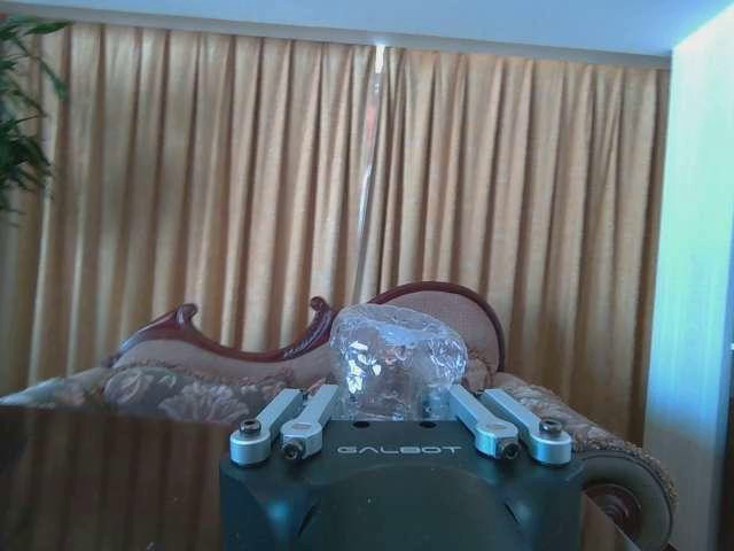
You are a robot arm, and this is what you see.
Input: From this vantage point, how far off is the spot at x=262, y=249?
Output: 2.465 m
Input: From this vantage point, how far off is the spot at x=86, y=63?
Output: 2.476 m
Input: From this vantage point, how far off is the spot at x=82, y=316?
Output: 2.469 m
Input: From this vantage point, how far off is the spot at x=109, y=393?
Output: 1.639 m
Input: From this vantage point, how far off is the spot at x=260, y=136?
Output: 2.480 m
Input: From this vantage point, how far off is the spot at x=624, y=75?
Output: 2.501 m
